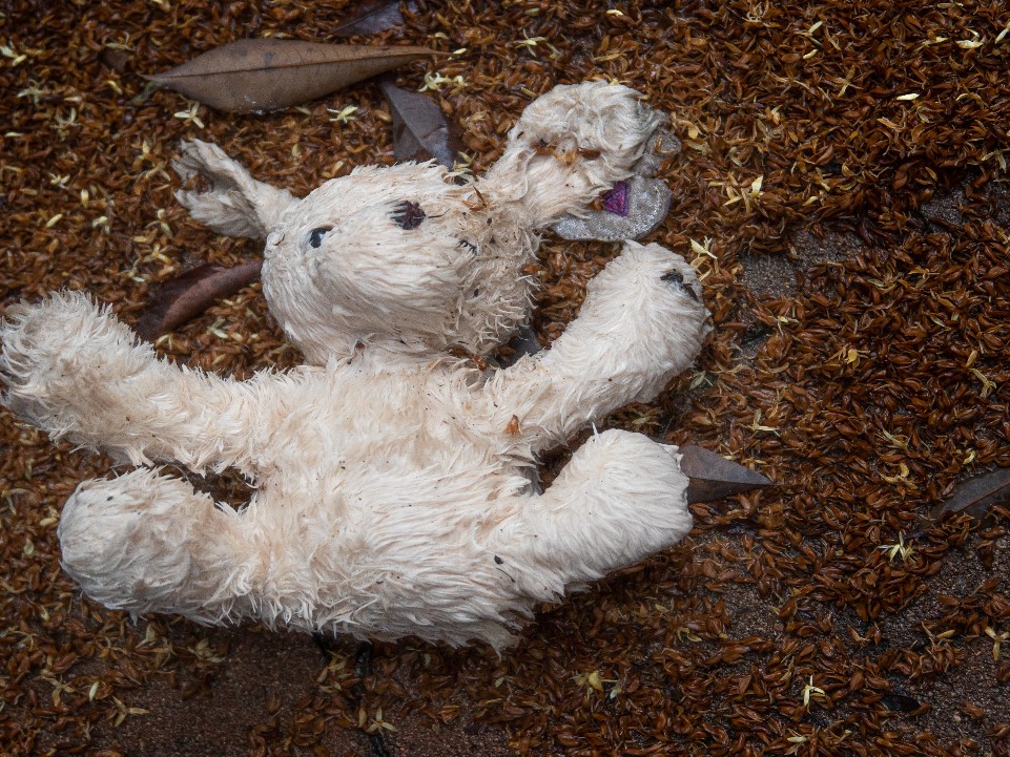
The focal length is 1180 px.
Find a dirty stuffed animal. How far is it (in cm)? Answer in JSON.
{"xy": [382, 399], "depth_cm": 38.3}
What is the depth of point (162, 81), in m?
0.454
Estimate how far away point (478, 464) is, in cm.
38.1
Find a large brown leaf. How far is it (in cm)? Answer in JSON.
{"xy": [281, 71], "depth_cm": 44.8}
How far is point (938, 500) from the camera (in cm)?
40.6
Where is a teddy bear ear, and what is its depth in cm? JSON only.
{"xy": [228, 192], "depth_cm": 43.7}
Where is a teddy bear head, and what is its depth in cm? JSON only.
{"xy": [425, 231], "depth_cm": 36.9}
